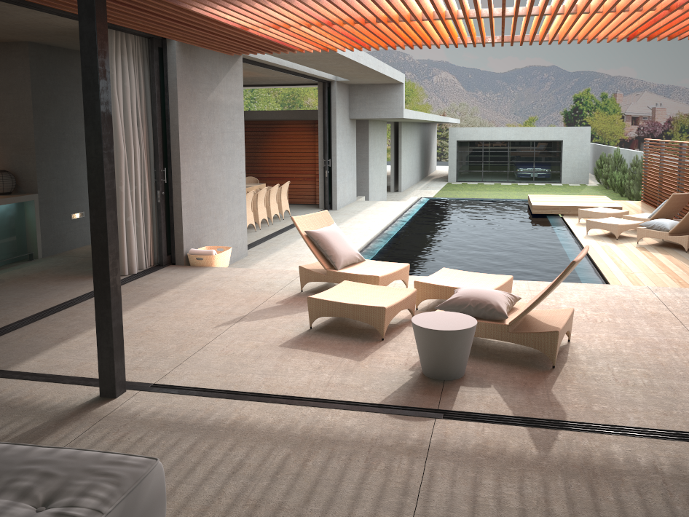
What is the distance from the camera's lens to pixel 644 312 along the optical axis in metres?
6.26

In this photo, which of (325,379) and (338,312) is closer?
(325,379)

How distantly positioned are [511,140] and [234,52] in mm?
25453

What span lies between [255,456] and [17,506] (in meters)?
1.35

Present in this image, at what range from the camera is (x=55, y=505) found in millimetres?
2465

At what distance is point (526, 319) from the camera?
5.33 metres

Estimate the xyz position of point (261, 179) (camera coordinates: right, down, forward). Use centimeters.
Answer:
(-278, -266, 2153)

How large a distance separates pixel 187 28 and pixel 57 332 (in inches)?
125

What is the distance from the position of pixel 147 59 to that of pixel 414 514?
6854 mm

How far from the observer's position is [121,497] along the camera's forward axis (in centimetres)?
250

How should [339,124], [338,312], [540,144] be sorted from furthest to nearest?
[540,144], [339,124], [338,312]

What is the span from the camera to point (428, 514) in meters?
3.06

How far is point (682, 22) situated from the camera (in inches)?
236

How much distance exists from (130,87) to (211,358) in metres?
4.18

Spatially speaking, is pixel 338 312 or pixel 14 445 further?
pixel 338 312

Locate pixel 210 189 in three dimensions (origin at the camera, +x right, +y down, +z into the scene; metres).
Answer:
(-1.92, -0.99, 9.20)

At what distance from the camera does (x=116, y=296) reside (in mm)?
4281

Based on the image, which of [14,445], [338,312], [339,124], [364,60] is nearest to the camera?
[14,445]

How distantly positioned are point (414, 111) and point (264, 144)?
5297 millimetres

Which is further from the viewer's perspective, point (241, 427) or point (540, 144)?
point (540, 144)

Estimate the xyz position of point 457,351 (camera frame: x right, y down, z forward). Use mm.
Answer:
(794, 647, 4571)

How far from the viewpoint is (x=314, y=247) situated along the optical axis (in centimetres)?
701

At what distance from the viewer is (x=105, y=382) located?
4.36 m
